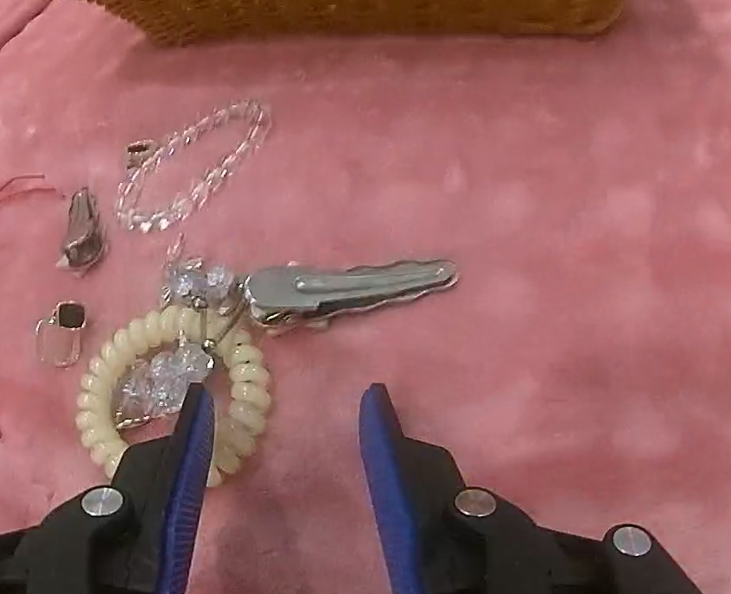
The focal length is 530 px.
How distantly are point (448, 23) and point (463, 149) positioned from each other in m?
0.08

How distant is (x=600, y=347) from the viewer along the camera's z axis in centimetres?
12.5

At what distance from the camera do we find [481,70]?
191 millimetres

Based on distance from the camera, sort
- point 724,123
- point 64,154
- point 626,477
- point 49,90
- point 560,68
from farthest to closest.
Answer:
point 49,90
point 64,154
point 560,68
point 724,123
point 626,477

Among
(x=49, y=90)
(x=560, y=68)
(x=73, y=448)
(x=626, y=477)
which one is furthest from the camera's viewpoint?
(x=49, y=90)

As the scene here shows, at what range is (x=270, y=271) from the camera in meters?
0.14

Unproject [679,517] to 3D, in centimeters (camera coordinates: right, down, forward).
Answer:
(7.4, 5.0, 9.9)

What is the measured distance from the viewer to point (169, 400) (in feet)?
0.44

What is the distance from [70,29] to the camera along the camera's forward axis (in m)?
0.29

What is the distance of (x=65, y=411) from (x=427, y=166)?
0.14m

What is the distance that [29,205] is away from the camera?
19.4 centimetres

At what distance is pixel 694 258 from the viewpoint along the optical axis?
0.13 m

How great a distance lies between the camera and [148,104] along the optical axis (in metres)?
0.22

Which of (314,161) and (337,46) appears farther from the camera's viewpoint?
(337,46)

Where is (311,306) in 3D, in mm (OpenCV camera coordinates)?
(-14, 3, 138)

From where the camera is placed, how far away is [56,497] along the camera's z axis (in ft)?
0.40

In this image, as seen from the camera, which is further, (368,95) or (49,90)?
(49,90)

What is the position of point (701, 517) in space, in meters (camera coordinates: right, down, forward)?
(0.080, 0.051, 0.098)

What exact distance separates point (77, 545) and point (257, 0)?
0.725 ft

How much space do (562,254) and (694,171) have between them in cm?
6.3

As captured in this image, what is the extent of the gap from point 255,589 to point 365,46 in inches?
8.12

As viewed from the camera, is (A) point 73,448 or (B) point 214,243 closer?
(A) point 73,448

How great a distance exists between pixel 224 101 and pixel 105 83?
0.286ft
